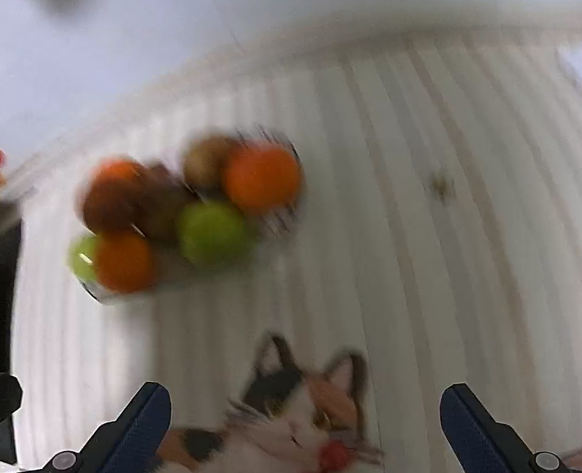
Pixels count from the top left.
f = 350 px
What's the difference between how far the spot at pixel <314, 261> is and how far the spot at pixel <511, 319> is from the camera? [cm] Roughly is fine. Tell me briefly. Answer: That's about 7 cm.
Depth-wise, the spot at pixel <11, 265> or the spot at pixel <167, 308>: which comes first? Tell me briefly. Answer: the spot at pixel <167, 308>
The spot at pixel <57, 330> is how far from the camera? [cm] Roughly is fine. Tell me briefly. Answer: Close to 37 cm.
How far apart are the spot at pixel <314, 261> and the spot at pixel <57, 330> in real space, point to point? [cm] Roughly is fine. Tell me briefly. Answer: ~34 cm
The spot at pixel <213, 351> is how far from the camera? [cm] Roughly is fine. Tell me briefly. Answer: I'd estimate 30 cm.
Please tell me the depth of the spot at pixel <88, 284> as seen from the camera. [cm] Roughly is fine. Tell me briefly. Answer: I'd estimate 34 cm.
